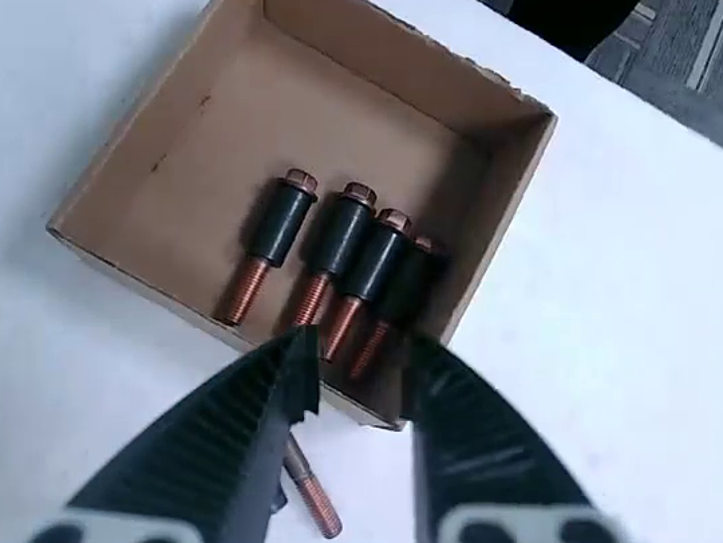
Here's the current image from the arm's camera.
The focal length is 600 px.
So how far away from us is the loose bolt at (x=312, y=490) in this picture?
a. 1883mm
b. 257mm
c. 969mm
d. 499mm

b.

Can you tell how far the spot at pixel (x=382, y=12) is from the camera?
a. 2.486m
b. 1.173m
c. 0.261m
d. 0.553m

c.

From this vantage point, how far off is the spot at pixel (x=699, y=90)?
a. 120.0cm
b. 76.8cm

a.

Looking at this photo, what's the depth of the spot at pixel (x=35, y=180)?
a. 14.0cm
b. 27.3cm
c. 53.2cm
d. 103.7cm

b.

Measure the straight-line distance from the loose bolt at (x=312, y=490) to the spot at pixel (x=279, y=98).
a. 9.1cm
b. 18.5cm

b.

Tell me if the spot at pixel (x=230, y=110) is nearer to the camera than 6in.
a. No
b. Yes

a.

